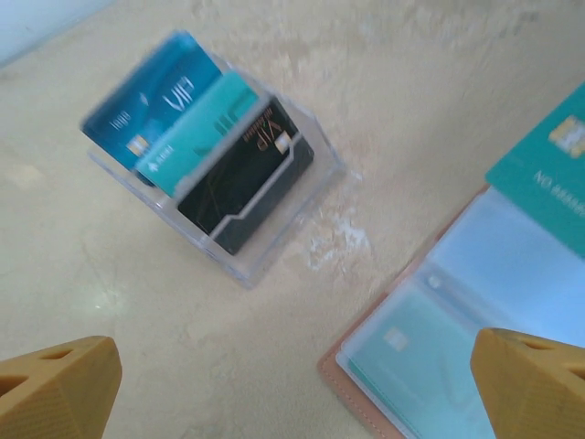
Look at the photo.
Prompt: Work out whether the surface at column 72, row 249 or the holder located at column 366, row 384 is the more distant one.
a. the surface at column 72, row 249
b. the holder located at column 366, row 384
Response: a

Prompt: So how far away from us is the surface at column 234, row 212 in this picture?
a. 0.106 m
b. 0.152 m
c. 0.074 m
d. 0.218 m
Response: d

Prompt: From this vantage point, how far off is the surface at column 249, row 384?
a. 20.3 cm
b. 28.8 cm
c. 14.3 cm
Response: a

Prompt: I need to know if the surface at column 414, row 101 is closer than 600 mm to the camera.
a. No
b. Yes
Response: b

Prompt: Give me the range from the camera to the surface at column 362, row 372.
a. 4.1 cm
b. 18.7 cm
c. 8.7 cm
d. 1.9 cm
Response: b

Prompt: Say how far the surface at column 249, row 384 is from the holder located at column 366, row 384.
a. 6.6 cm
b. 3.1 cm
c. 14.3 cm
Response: a

